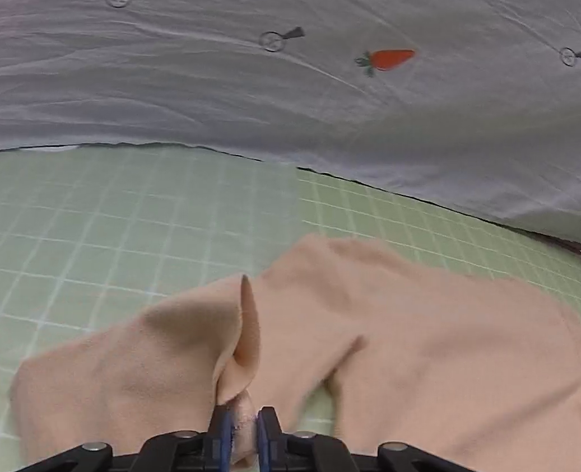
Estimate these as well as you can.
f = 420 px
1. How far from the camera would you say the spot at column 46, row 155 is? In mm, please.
approximately 441 mm
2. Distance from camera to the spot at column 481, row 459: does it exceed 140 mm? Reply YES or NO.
YES
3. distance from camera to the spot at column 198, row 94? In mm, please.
approximately 494 mm
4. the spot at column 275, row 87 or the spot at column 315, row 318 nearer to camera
the spot at column 315, row 318
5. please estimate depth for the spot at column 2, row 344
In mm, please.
approximately 237 mm
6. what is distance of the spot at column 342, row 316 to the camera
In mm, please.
approximately 350 mm
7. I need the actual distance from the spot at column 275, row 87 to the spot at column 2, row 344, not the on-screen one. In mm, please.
approximately 414 mm
